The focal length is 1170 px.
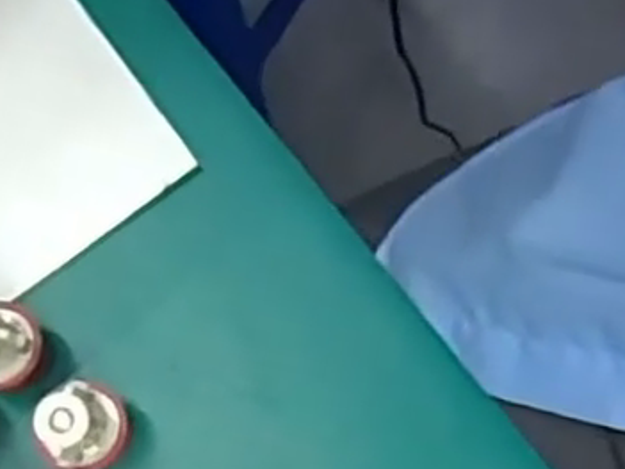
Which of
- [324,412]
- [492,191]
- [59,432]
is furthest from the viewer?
[492,191]

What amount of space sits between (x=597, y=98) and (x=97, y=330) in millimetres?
226

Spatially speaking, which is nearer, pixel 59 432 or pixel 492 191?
pixel 59 432

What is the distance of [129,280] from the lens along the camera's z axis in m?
0.338

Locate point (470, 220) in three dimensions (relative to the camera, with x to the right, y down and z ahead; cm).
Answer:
(6.3, -0.6, 46.4)

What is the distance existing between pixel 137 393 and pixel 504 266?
0.165 metres

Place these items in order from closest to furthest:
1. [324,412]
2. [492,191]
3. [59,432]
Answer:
[59,432] → [324,412] → [492,191]

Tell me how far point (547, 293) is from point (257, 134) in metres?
0.139

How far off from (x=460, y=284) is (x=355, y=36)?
0.572 meters

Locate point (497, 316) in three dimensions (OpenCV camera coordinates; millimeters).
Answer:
(70, 31, 439)

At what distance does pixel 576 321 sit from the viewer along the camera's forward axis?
0.422 m

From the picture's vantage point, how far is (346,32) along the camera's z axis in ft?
3.247

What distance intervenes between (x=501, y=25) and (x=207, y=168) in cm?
89.7

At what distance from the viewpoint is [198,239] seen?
0.341 meters

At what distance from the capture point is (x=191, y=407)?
332 mm

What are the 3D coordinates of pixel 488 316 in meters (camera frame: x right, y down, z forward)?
(0.067, 0.031, 0.441)

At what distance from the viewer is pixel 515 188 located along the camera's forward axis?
45.6 cm

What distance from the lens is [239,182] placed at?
345 millimetres

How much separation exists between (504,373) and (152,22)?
18.8 centimetres

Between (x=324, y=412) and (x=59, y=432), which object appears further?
(x=324, y=412)

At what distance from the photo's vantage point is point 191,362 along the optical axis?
33.4 centimetres

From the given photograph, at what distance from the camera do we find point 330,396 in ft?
1.090
